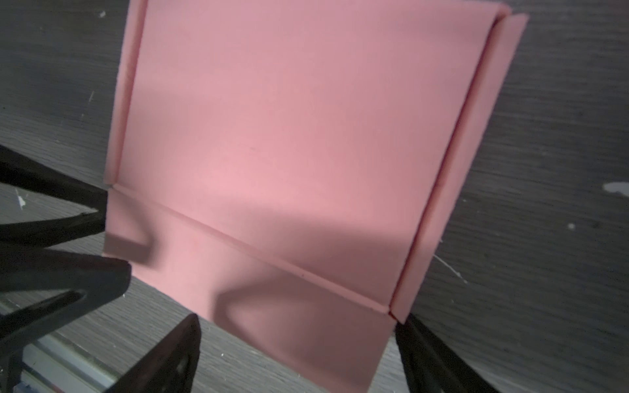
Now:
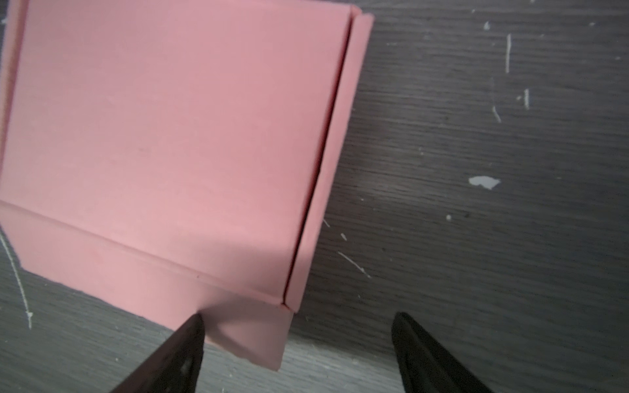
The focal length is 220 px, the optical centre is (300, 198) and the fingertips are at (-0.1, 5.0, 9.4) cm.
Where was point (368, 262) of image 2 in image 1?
[466, 267]
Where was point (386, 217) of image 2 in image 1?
[492, 221]
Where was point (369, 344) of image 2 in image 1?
[459, 350]
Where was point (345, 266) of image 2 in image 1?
[438, 268]
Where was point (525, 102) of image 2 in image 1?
out of view
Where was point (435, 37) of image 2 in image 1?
[576, 17]
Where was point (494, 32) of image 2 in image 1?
out of view
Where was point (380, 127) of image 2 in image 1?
[493, 123]
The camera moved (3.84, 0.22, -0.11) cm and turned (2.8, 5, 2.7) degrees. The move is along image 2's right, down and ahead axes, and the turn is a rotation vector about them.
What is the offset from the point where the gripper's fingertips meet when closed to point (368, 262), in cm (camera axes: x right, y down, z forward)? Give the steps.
Same point in image 1: (466, 267)
Lens distortion: small
Corrected for the turn = (466, 267) rotated by (-2.8, -5, -2.7) degrees = (443, 267)
Shift in x = 443 - 368 = 75 px
Pixels from centre = 443 - 300 = 143 px
Depth = (focal length * move right - pixels from centre * move ahead) / shift = (220 * 3.84 - 143 * (-0.11)) / 75 = (844.8 - (-15.73)) / 75 = 860.53 / 75 = 11.5 cm
Right of the camera ~ 3.6 cm
Down from the camera ~ 3.2 cm
Offset = (right, down, depth) - fingertips = (3.6, 3.2, 11.5) - (-0.1, 5.0, 9.4) = (3.7, -1.8, 2.1) cm
Between the fingers? no
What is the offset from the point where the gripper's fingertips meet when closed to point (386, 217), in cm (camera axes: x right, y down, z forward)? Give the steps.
Same point in image 1: (492, 221)
Lens distortion: small
Corrected for the turn = (492, 221) rotated by (-2.8, -5, -2.7) degrees = (462, 222)
Shift in x = 462 - 386 = 76 px
Pixels from centre = 462 - 300 = 162 px
Depth = (focal length * move right - pixels from centre * move ahead) / shift = (220 * 3.84 - 162 * (-0.11)) / 76 = (844.8 - (-17.82)) / 76 = 862.62 / 76 = 11.4 cm
Right of the camera = (x - centre x) * depth / focal length = (386 - 300) * 11.4 / 220 = 4.5 cm
Down from the camera = (y - centre y) * depth / focal length = (217 - 198) * 11.4 / 220 = 1.0 cm
Offset = (right, down, depth) - fingertips = (4.5, 1.0, 11.4) - (-0.1, 5.0, 9.4) = (4.6, -4.0, 2.0) cm
Between the fingers? no
